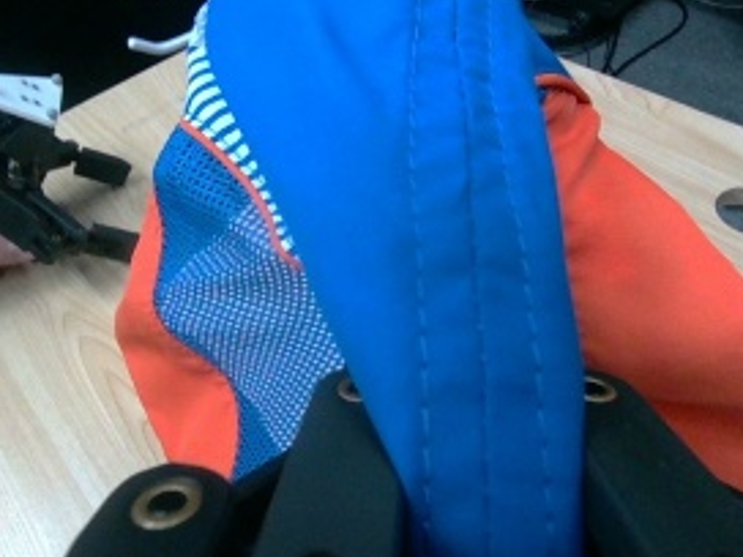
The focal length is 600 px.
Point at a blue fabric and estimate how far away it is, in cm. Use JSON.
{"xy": [435, 315], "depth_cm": 7.0}
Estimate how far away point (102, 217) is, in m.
0.488
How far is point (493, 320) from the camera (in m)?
0.070
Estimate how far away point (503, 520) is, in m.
0.064
